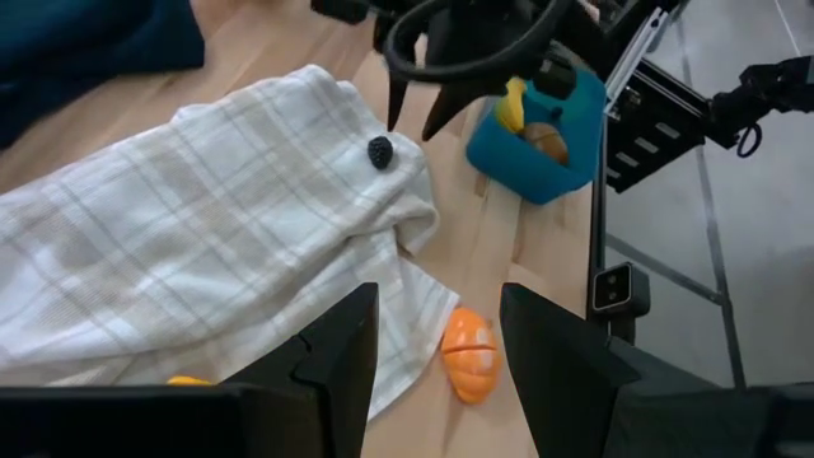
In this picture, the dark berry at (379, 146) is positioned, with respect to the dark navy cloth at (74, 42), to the right.
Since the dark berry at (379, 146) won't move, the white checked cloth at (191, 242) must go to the right in the image to meet it.
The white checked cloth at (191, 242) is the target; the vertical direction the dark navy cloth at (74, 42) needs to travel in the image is down.
